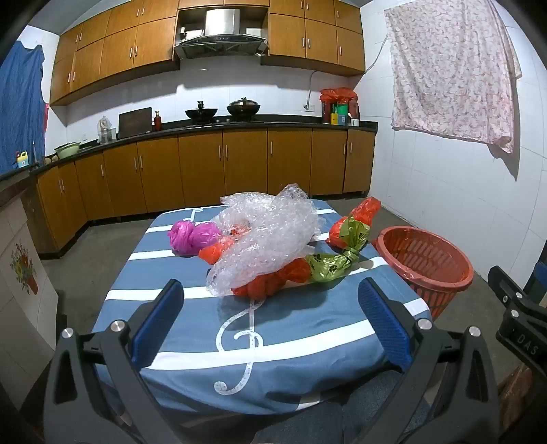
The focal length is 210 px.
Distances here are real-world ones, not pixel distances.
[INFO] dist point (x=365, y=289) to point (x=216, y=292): 0.19 m
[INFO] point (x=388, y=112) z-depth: 1.60 m
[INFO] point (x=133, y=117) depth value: 1.65 m
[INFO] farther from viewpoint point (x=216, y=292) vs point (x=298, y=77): Point (x=298, y=77)
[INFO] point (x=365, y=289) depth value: 0.10 m
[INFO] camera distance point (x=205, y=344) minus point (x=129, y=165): -1.22 m
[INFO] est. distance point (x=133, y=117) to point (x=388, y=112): 2.60 m
